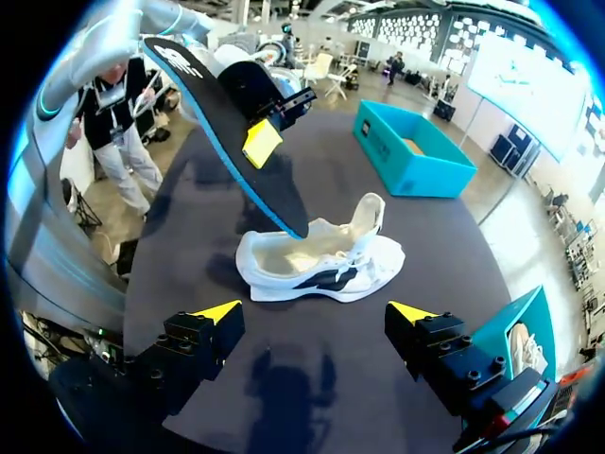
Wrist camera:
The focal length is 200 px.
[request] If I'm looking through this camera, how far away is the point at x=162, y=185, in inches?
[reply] about 16.8 in
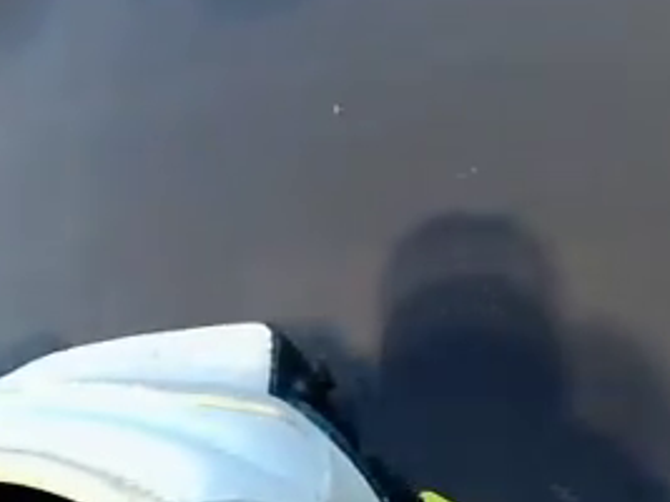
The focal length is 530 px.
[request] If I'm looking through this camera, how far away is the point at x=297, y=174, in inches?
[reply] about 8.8 in
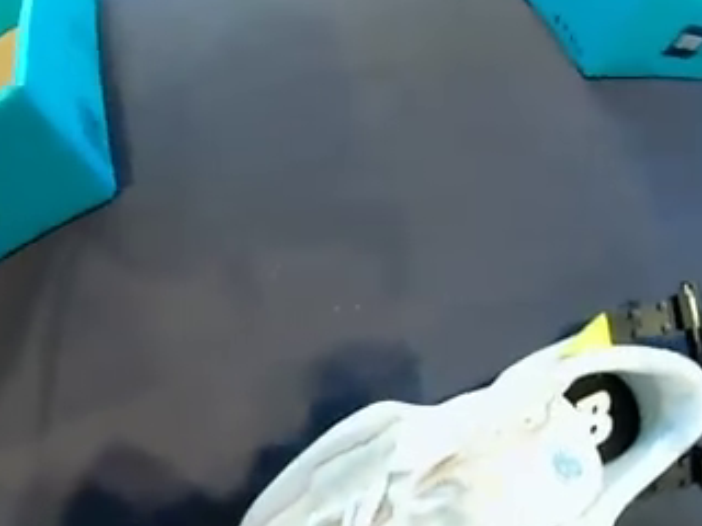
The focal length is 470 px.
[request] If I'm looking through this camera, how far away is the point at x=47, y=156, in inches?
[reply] about 9.3 in
